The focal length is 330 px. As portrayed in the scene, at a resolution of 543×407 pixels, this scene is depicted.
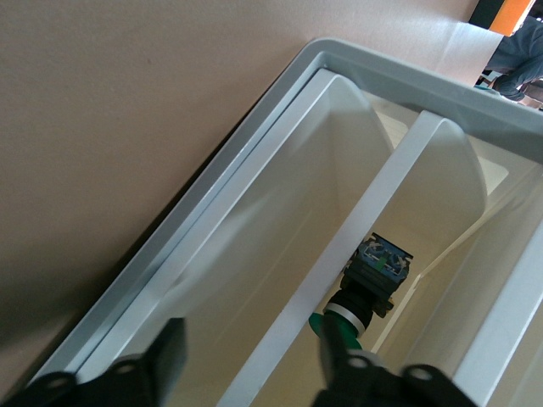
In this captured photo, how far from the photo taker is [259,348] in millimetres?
141

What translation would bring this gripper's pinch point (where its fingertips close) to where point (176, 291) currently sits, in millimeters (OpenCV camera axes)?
(-41, -18, 8)

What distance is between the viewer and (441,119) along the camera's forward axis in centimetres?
17.2

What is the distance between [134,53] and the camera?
11.9 centimetres

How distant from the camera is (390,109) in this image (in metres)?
0.195

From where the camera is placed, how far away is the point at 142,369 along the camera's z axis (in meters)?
0.112

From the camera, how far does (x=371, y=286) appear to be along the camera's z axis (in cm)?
20.4

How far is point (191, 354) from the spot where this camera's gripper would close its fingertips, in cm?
8.3

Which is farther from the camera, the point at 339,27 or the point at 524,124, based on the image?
the point at 339,27

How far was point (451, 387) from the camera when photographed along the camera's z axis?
0.097 m

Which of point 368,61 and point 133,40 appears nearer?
point 133,40

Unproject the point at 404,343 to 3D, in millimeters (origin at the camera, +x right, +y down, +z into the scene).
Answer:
(101, 106, 254)

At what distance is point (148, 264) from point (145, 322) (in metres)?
0.030

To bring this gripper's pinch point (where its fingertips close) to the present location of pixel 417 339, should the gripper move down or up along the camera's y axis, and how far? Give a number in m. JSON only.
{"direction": "down", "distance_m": 0.026}

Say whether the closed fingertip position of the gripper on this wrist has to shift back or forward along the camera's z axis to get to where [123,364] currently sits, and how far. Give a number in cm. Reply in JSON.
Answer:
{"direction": "back", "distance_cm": 5.2}

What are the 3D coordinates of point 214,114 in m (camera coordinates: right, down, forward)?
(-0.031, -0.048, 0.169)

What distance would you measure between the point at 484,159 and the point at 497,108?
0.036 metres

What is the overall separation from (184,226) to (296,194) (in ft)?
0.308

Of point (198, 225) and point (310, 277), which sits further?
point (198, 225)

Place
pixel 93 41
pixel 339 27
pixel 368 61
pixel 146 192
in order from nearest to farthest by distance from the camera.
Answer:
pixel 93 41
pixel 146 192
pixel 368 61
pixel 339 27

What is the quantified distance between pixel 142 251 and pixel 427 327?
176 millimetres

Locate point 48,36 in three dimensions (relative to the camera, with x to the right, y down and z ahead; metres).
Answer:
(-0.066, -0.050, 0.095)

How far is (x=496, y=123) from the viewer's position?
0.528ft

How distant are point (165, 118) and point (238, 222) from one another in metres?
0.071

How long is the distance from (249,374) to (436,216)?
0.197m

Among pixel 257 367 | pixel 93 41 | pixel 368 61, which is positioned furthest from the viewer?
pixel 368 61

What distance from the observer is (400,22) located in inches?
11.66
